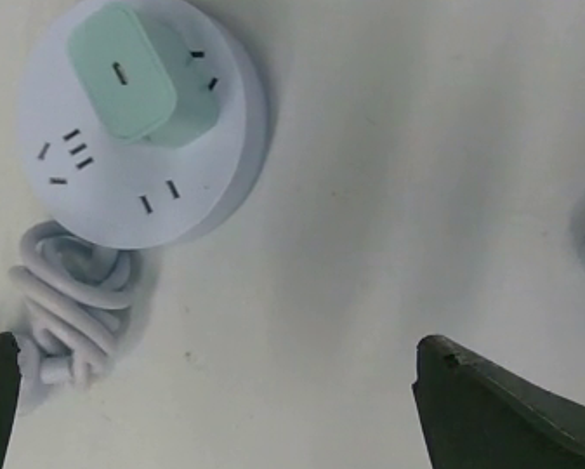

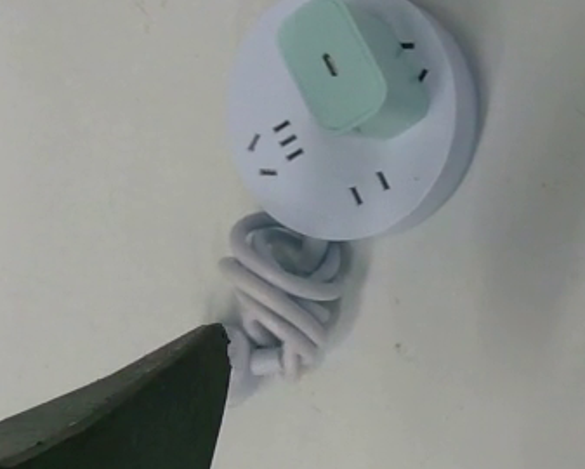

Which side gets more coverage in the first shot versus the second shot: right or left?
right
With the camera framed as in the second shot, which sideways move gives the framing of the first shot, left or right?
right
